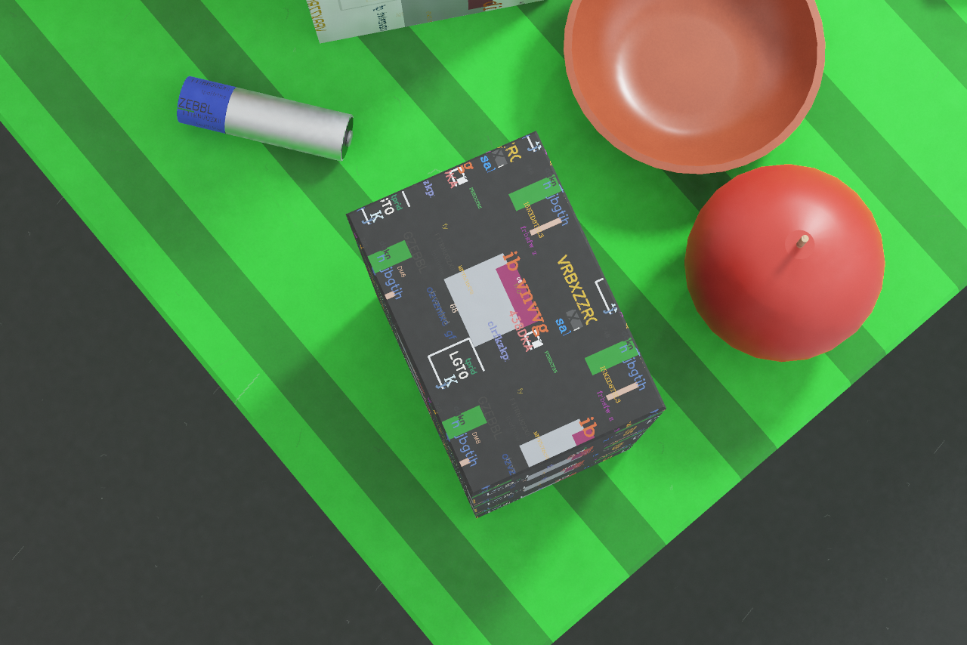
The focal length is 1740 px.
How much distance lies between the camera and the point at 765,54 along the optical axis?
672 millimetres

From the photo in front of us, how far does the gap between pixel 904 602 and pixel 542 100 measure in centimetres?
70.4

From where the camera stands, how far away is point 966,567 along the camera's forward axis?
49.51 inches

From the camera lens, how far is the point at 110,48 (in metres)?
0.680

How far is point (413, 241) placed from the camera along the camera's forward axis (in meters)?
0.521

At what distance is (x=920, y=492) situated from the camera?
1266mm

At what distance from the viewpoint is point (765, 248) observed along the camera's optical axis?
1.970ft

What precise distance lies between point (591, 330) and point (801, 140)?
19.6 cm

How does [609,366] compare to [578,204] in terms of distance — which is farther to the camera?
[578,204]

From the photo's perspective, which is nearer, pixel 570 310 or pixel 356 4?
pixel 570 310

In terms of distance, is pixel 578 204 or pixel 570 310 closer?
pixel 570 310

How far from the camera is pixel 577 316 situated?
51.7 cm

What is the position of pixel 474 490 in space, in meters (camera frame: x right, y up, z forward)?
(-0.003, -0.049, 0.509)

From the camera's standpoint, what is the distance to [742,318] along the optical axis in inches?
23.99

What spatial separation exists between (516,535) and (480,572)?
1.9 cm

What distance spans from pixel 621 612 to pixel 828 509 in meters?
0.169

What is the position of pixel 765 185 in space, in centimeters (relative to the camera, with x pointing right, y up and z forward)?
(9.9, 4.8, 61.1)

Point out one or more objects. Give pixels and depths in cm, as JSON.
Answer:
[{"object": "box", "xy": [506, 323], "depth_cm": 51.6}]
